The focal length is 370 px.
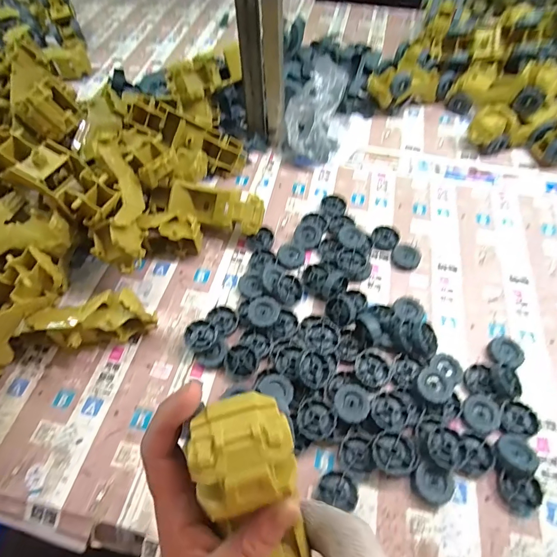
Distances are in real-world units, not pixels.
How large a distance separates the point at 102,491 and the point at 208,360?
0.16 meters

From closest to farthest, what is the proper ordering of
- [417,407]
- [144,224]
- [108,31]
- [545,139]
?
[417,407]
[144,224]
[545,139]
[108,31]

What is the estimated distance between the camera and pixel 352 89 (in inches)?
27.54

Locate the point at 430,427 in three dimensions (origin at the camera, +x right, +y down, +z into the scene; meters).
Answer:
(0.158, 0.156, 0.388)

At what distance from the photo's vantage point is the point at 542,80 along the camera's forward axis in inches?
23.71

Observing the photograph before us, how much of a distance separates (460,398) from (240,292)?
0.28 meters

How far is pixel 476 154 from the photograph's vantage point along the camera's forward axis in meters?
0.64

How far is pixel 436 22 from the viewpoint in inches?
28.24

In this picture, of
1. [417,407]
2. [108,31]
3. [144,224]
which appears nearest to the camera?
[417,407]

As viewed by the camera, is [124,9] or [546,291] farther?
[124,9]

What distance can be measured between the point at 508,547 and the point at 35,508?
0.45m

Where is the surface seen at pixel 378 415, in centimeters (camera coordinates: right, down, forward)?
(10.4, 14.2, 38.6)

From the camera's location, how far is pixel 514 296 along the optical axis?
489mm

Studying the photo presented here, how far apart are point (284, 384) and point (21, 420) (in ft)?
0.96

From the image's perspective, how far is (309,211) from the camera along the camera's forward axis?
1.854ft

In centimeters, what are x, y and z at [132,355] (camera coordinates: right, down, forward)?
(-17.5, 9.2, 44.6)

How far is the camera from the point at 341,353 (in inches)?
17.15

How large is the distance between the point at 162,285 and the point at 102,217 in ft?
0.38

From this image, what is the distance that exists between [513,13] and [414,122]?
27.8 cm

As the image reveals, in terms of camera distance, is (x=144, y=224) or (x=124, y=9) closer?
(x=144, y=224)

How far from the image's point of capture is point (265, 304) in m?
0.45

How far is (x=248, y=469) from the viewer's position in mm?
189

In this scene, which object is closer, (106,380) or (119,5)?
(106,380)
